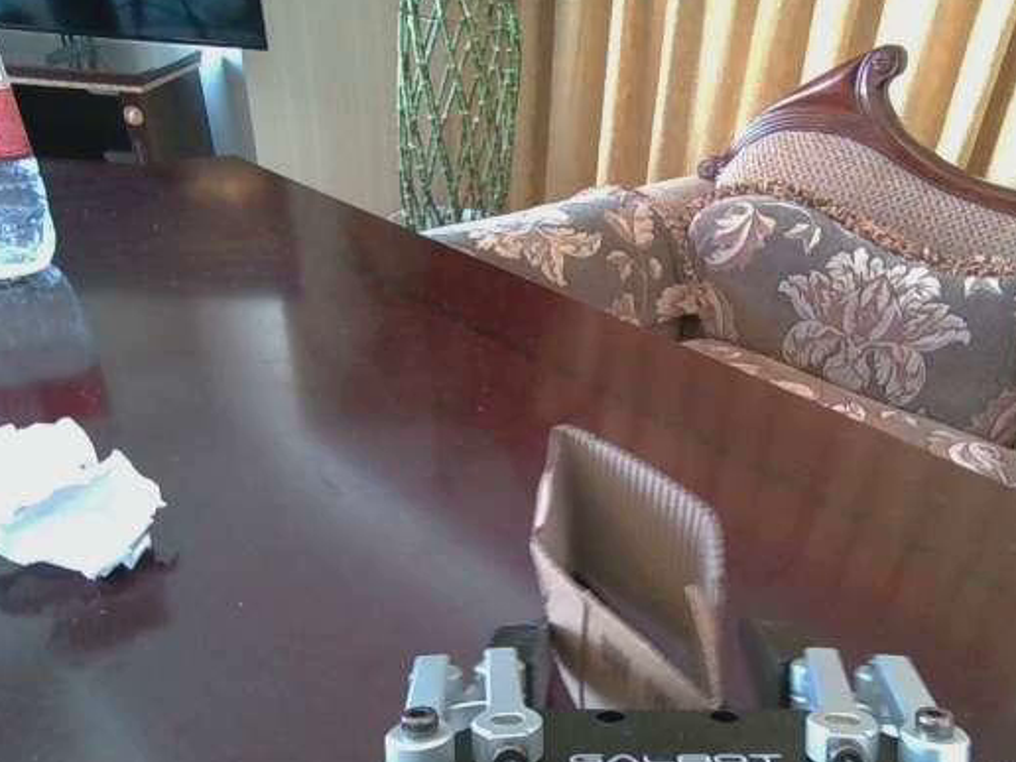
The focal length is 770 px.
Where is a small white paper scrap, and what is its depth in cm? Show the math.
Position in the image: (75, 510)
Edges: (77, 426), (77, 570)
Size in pixels = 570 - 426 = 144 px
Physical size: about 4.5 cm
Distance = focal length * physical size / size in pixels = 770 * 4.5 / 144 = 24.1 cm
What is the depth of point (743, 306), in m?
1.382
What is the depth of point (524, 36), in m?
2.504
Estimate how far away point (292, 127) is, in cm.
245.1
